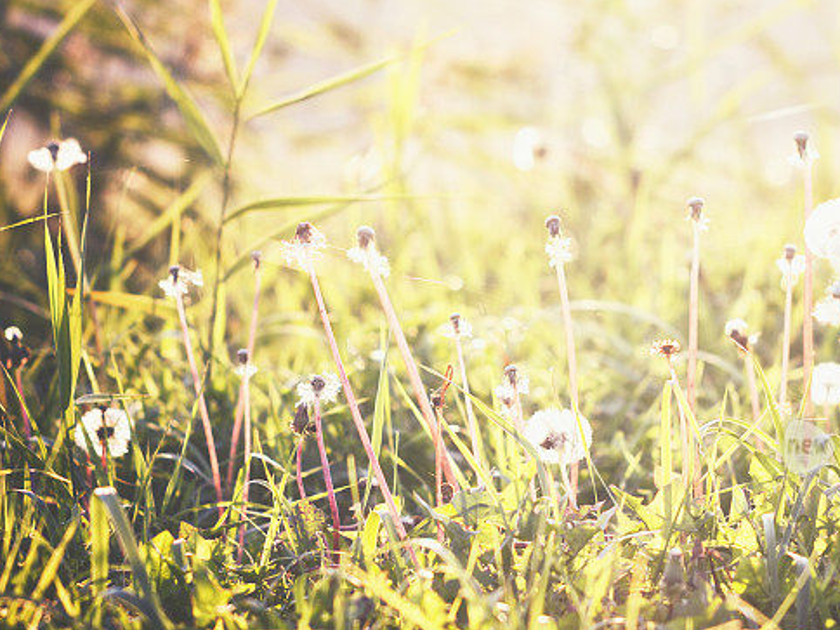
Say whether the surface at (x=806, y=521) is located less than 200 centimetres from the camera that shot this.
Yes.
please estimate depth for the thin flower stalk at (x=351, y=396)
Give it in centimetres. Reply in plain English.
The estimated depth of the thin flower stalk at (x=351, y=396) from the camera is 84.6 centimetres.
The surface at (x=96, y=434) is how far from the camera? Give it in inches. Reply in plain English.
Relative to the camera, the surface at (x=96, y=434) sits at a depth of 36.6 inches.
